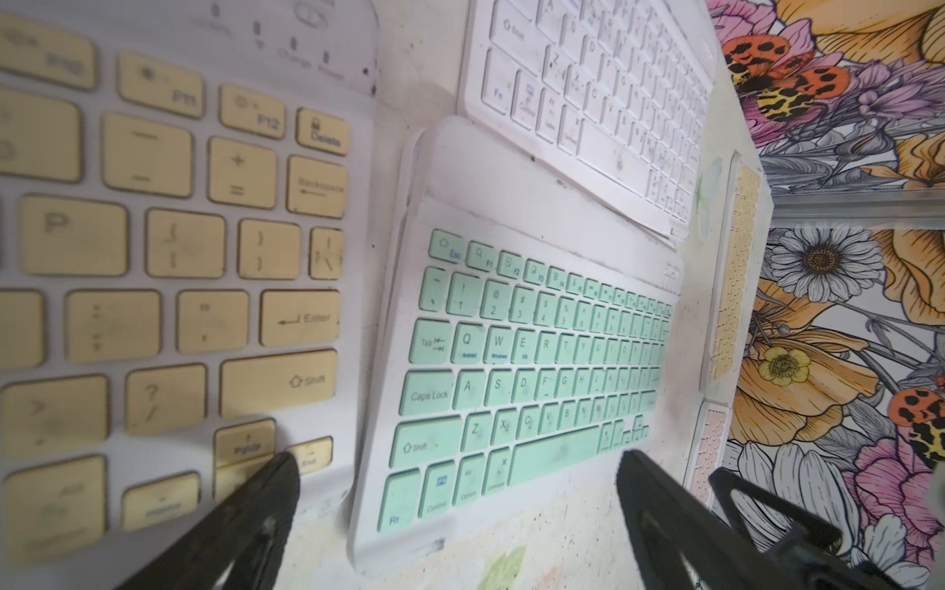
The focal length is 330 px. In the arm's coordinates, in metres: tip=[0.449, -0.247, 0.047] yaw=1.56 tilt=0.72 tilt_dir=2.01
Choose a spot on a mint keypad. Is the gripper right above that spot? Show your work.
Mint keypad: pixel (520, 368)
Where the gripper would land: (406, 419)
Offset right in the image ≈ 0.062 m
Offset up in the image ≈ 0.002 m
Image right, in the arm's axes = (cos(yaw), sin(yaw)) = (cos(1.56), sin(1.56)) = (0.011, 1.000)
Image up, in the arm's axes = (-sin(yaw), cos(yaw)) = (-1.000, 0.011)
Move = offset right · image right + offset up · image up = 0.062 · (0.011, 1.000) + 0.002 · (-1.000, 0.011) = (-0.001, 0.062) m
New position = tip + move = (0.449, -0.247) + (-0.001, 0.062) = (0.448, -0.185) m
Length of the move = √((-0.001)² + 0.062²) = 0.062 m
Lined up (within 0.02 m)? 0.062 ≥ 0.02, so no
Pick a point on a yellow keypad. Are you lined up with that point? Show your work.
Yellow keypad: pixel (169, 239)
Where the gripper would land: (406, 419)
Offset right in the image ≈ -0.058 m
Offset up in the image ≈ 0.063 m
Image right, in the arm's axes = (cos(yaw), sin(yaw)) = (cos(1.56), sin(1.56)) = (0.011, 1.000)
Image up, in the arm's axes = (-sin(yaw), cos(yaw)) = (-1.000, 0.011)
Move = offset right · image right + offset up · image up = -0.058 · (0.011, 1.000) + 0.063 · (-1.000, 0.011) = (-0.064, -0.057) m
New position = tip + move = (0.449, -0.247) + (-0.064, -0.057) = (0.385, -0.304) m
Length of the move = √((-0.064)² + (-0.057)²) = 0.086 m
Lined up (within 0.02 m)? 0.086 ≥ 0.02, so no
